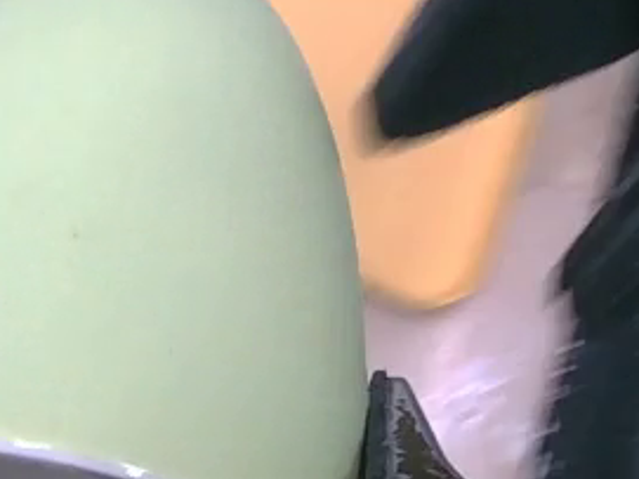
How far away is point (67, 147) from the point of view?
107mm

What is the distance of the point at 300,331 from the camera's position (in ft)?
0.36

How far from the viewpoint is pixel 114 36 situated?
0.412 ft

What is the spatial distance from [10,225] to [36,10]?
4.1 cm

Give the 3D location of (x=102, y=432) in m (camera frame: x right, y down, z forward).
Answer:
(-0.017, 0.016, 0.084)

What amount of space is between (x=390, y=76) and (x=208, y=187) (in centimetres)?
10.2

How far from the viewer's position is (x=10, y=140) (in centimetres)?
10.6

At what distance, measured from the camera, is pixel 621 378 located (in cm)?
53.3

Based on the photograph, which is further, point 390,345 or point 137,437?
point 390,345

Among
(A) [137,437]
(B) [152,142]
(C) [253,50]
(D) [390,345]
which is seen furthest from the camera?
(D) [390,345]

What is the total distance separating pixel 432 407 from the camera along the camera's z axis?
0.51 metres

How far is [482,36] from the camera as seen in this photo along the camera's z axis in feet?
0.68

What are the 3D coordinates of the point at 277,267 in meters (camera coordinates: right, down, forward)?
(-0.004, 0.003, 0.111)

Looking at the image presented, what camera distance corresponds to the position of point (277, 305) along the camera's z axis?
10.8 centimetres

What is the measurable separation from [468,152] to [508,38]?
1.148 ft

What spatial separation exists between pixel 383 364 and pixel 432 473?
40.7 centimetres

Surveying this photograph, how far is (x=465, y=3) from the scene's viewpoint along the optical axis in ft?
0.66

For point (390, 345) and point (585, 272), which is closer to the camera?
point (585, 272)

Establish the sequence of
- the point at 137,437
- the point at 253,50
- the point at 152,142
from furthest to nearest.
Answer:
the point at 253,50 → the point at 152,142 → the point at 137,437

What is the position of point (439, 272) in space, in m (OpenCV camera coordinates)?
(0.064, 0.017, 0.528)

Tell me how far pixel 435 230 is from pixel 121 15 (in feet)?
1.37

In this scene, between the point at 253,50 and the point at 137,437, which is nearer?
the point at 137,437
